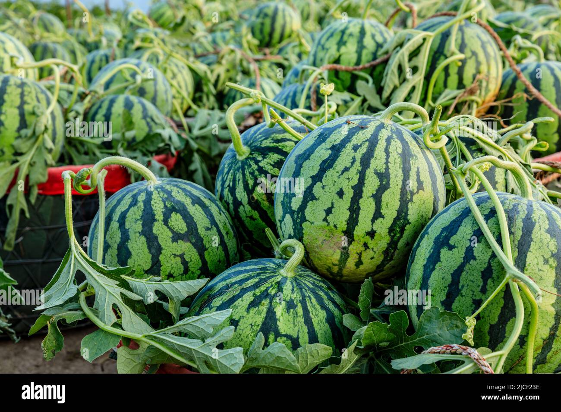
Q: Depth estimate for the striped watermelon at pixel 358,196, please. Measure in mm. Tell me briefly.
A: Roughly 1153 mm.
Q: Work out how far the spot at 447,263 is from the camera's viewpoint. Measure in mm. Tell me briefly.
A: Depth: 1102 mm.
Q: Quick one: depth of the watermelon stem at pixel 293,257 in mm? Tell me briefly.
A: About 1182 mm.
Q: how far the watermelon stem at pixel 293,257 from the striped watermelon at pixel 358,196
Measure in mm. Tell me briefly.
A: Close to 127 mm.
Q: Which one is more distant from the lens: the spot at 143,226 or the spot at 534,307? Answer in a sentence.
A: The spot at 143,226 is further.
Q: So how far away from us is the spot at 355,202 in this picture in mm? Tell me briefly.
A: Around 1153 mm.
